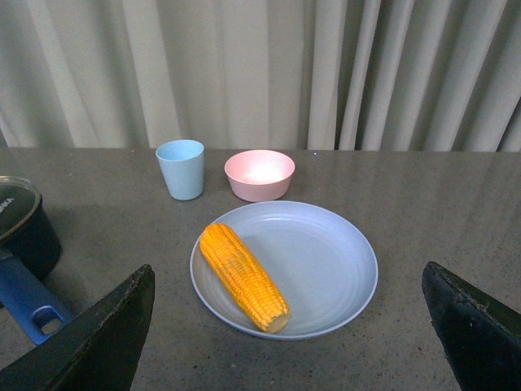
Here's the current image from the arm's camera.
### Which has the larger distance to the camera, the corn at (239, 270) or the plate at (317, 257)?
It's the plate.

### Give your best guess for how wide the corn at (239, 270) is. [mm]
46 millimetres, roughly.

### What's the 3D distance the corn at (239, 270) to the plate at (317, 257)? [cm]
Straight line: 13 centimetres.

